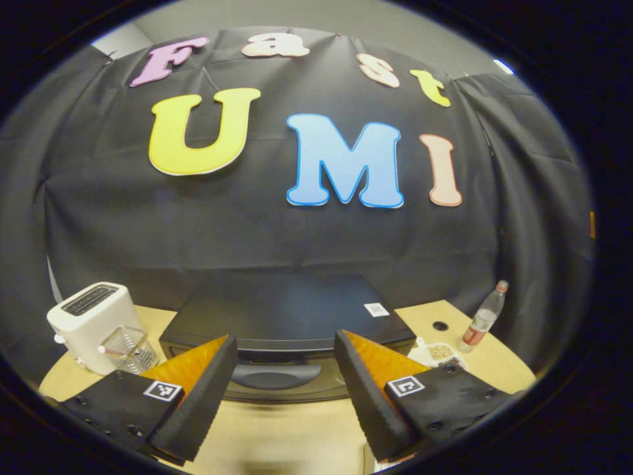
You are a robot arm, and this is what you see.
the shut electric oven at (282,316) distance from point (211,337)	106 mm
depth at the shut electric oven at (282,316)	277 mm
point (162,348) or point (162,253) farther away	point (162,253)
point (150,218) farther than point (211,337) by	236 mm
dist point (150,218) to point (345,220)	548 mm
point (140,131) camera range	381 mm
